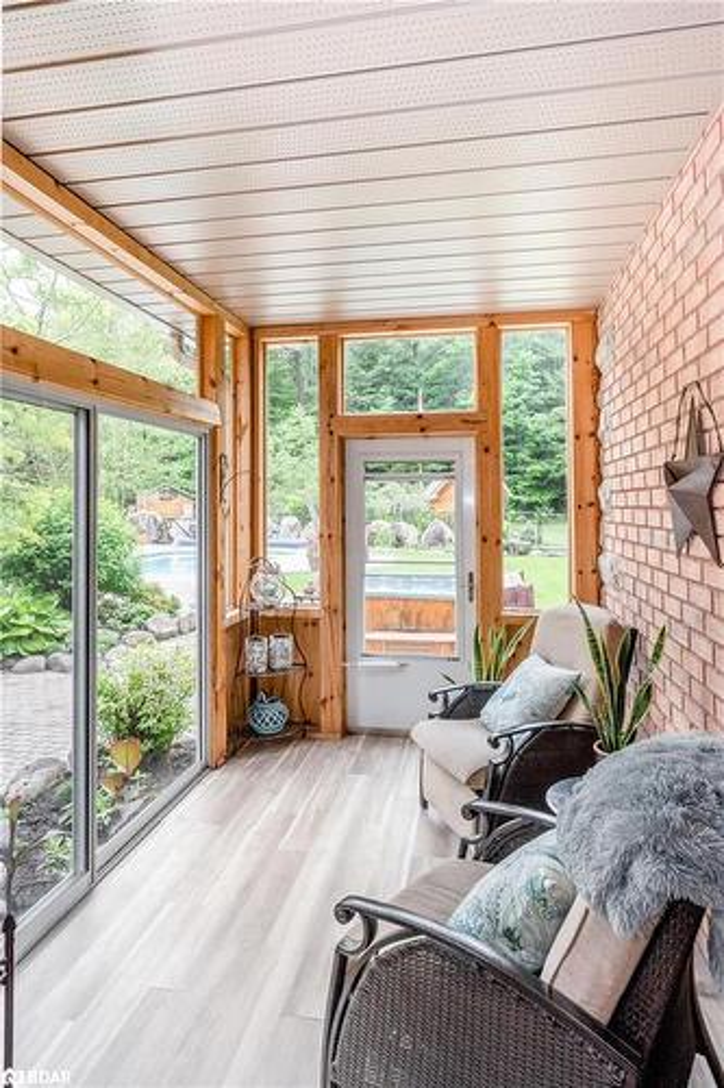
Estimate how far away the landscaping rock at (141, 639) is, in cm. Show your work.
Opposite edges: (123, 641), (152, 635)
Actual size ≈ 13.8 cm
Size in the image = √((152 − 123)² + (641 − 635)²) = 30 px
Focal length ≈ 660 px
Depth = focal length × actual size ÷ size in the image = 660 × 13.8 ÷ 30 = 303.6 cm
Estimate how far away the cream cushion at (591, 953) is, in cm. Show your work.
Opposite edges: (652, 923), (601, 1024)
Actual size ≈ 20.2 cm
Size in the image = √((652 − 601)² + (1024 − 923)²) = 113 px
Depth = focal length × actual size ÷ size in the image = 660 × 20.2 ÷ 113 = 118.0 cm
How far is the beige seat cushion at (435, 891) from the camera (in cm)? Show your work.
Opposite edges: (393, 902), (490, 864)
Actual size ≈ 27.4 cm
Size in the image = √((490 − 393)² + (902 − 864)²) = 104 px
Depth = focal length × actual size ÷ size in the image = 660 × 27.4 ÷ 104 = 173.9 cm
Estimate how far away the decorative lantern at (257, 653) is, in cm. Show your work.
Opposite edges: (256, 634), (256, 676)
Actual size ≈ 26.0 cm
Size in the image = 676 − 634 = 42 px
Depth = focal length × actual size ÷ size in the image = 660 × 26.0 ÷ 42 = 408.6 cm
